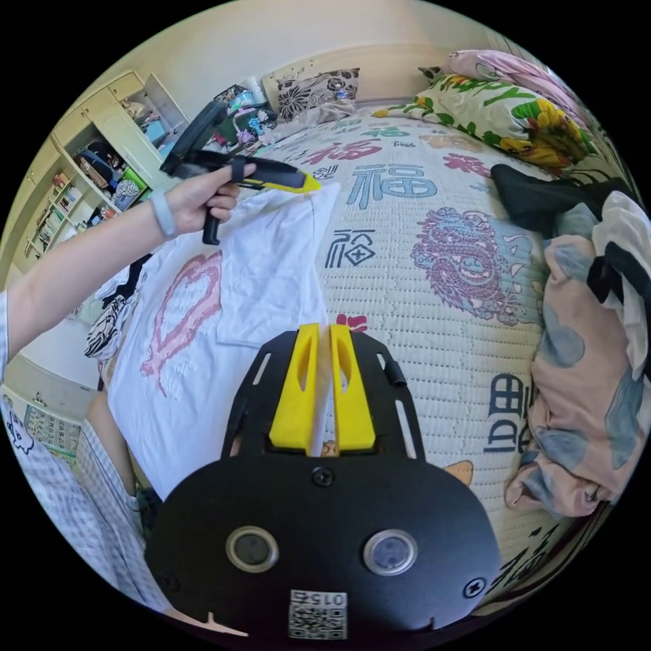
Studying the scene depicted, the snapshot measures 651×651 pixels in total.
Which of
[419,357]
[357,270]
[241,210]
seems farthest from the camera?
[241,210]

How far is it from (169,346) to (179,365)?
0.055m

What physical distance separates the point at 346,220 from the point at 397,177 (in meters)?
0.136

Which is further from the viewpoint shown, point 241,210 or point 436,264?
point 241,210

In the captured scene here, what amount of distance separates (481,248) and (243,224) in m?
0.351

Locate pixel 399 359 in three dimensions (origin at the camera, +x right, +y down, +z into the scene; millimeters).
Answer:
(58, 23, 136)

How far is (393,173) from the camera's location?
23.6 cm

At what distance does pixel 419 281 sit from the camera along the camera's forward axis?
15.5 cm

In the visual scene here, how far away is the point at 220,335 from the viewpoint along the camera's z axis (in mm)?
200

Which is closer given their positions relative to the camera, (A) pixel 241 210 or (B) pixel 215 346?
(B) pixel 215 346

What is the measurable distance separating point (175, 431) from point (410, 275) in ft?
1.054

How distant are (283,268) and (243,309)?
6.5 cm

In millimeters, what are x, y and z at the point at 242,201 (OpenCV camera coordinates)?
(-177, -278, 340)

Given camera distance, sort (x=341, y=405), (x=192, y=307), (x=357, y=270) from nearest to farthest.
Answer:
(x=341, y=405)
(x=357, y=270)
(x=192, y=307)

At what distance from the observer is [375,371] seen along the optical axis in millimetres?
83

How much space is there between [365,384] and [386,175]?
0.324m

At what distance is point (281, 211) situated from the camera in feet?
0.847

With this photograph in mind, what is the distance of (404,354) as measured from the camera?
13.6 centimetres

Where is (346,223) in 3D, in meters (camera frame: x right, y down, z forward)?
(0.029, -0.129, 0.211)

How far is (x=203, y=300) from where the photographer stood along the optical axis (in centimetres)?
24.0

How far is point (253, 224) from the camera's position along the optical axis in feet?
0.892

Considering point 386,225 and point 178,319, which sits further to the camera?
point 178,319

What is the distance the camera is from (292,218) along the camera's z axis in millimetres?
241
